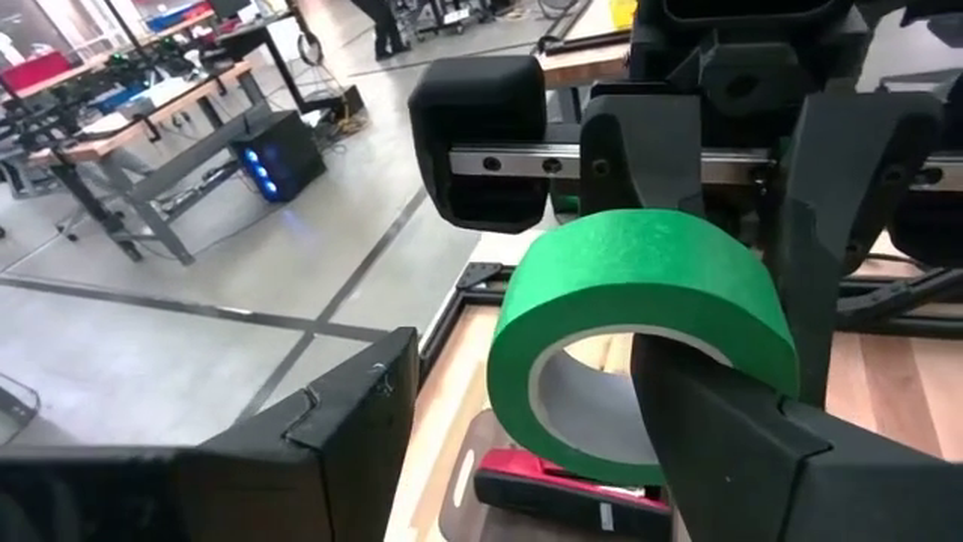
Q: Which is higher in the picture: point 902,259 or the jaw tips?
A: point 902,259
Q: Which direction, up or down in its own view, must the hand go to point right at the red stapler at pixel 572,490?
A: down
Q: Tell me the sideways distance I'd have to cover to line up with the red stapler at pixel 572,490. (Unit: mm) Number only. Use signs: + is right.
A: 70
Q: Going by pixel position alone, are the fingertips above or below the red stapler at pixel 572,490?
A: above
